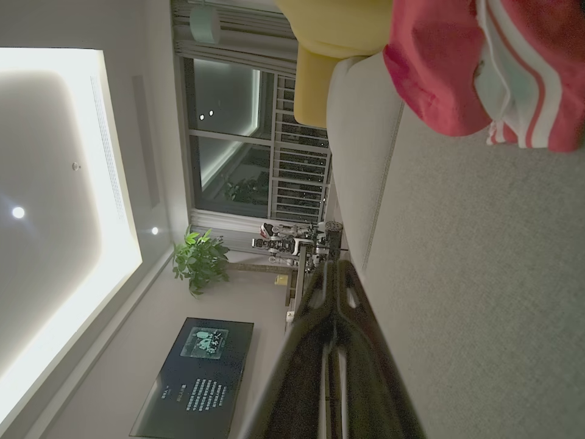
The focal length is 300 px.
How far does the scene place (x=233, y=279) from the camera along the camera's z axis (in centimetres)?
372.0

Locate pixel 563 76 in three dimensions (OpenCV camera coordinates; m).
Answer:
(0.123, -0.065, 0.120)

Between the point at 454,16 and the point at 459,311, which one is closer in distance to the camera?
the point at 454,16

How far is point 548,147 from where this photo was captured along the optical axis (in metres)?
0.134

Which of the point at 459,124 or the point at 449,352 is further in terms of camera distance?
the point at 449,352

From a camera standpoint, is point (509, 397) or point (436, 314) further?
point (436, 314)

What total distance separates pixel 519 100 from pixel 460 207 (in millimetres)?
90

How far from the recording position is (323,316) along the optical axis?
3.00 inches

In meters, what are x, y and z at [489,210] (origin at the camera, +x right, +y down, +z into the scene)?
(0.128, -0.006, 0.182)

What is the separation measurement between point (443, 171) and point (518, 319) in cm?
13.1

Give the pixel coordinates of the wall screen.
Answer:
(198, 371)

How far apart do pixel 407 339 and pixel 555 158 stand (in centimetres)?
22.3

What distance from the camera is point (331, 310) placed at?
78 mm

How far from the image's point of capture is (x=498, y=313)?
17.0cm

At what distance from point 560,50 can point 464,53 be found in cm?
4.4

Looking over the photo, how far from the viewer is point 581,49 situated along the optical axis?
112 millimetres

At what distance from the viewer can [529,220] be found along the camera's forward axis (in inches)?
5.88

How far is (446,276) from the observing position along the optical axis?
0.229 meters
